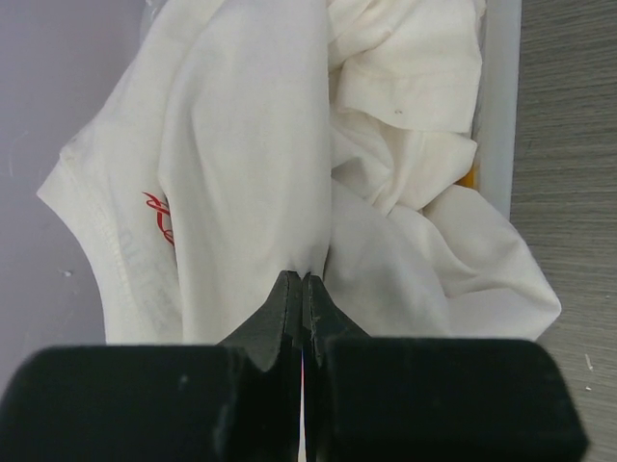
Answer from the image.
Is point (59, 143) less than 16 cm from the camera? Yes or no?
No
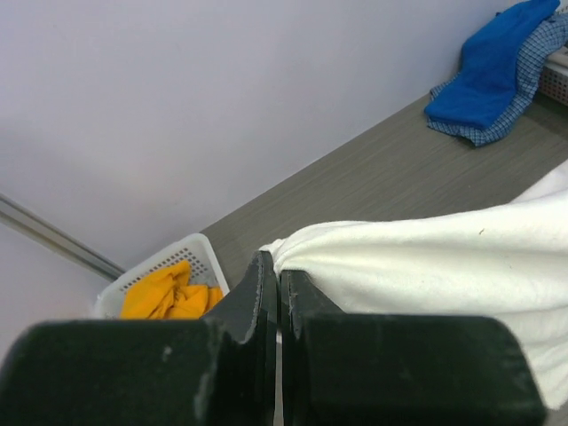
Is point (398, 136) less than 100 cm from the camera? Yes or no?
Yes
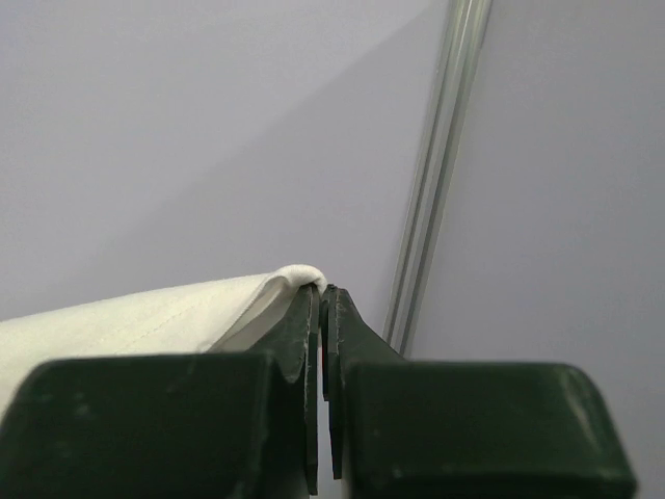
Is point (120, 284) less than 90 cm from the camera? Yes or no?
Yes
